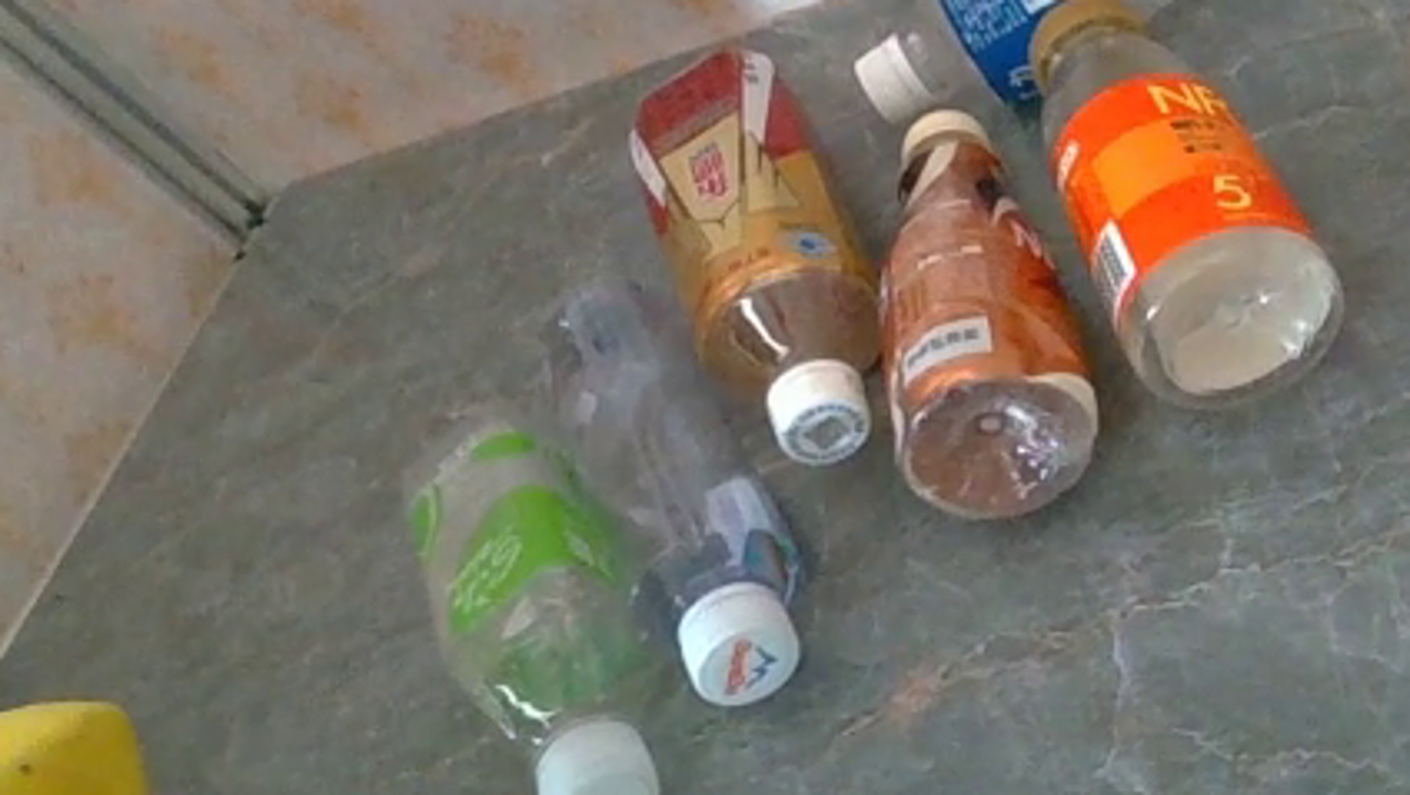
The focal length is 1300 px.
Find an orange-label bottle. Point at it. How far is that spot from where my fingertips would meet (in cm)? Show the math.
Where the fingertips would meet: at (793, 764), depth ≈ 9.3 cm
Orange-label bottle: at (1162, 171), depth ≈ 35.5 cm
Ahead = object depth - fingertip depth = 35.5 - 9.3 = 26.2 cm
Right of the fingertips ≈ 10.2 cm
Down from the fingertips ≈ -6.4 cm
Total distance = √(ahead² + right² + down²) = √(26.2² + 10.2² + (-6.4)²) = 28.8 cm
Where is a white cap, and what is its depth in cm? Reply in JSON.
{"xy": [593, 766], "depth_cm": 35.9}
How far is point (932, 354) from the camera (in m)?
0.35
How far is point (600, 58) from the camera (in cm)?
71.3
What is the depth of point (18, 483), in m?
0.77
